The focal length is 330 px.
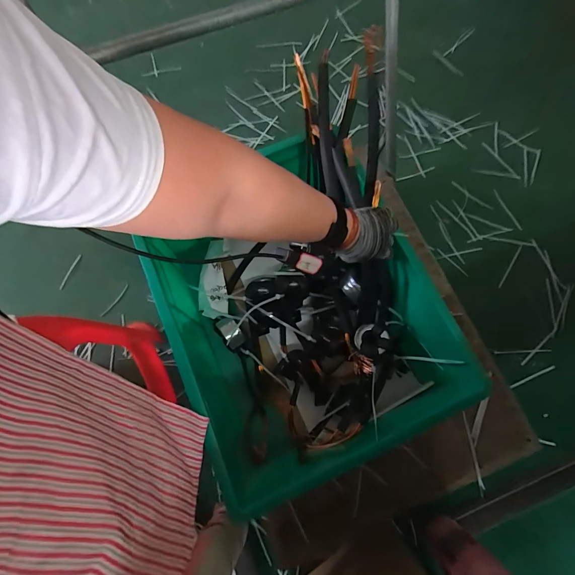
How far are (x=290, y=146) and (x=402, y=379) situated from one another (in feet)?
1.68

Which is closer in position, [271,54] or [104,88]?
[104,88]

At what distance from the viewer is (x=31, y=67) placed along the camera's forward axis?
140 mm

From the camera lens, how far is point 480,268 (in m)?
0.92

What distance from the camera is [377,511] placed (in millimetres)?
692

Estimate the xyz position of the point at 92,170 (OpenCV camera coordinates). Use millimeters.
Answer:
(-103, -62, 176)

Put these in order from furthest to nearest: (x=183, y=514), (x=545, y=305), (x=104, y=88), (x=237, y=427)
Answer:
(x=545, y=305) > (x=237, y=427) > (x=183, y=514) > (x=104, y=88)

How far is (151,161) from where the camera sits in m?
0.21

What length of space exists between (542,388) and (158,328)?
3.239 ft

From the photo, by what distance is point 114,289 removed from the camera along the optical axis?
91.5 centimetres

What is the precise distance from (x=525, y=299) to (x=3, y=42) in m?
1.11

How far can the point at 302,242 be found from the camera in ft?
1.37

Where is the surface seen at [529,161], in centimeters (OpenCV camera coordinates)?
(73.4, -38.1, 101.1)

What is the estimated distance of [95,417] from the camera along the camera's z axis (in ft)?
1.13

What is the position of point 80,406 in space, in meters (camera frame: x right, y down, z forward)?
(-0.211, 0.121, 0.340)

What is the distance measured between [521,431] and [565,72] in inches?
45.39

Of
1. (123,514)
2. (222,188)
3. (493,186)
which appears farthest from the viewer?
(493,186)

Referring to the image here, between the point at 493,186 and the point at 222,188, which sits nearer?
the point at 222,188

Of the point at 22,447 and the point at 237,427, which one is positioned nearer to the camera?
the point at 22,447

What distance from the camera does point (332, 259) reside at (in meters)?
0.63

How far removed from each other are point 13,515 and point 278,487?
295 mm

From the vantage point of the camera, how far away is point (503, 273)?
903 millimetres

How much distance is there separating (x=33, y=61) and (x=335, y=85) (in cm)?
118.8
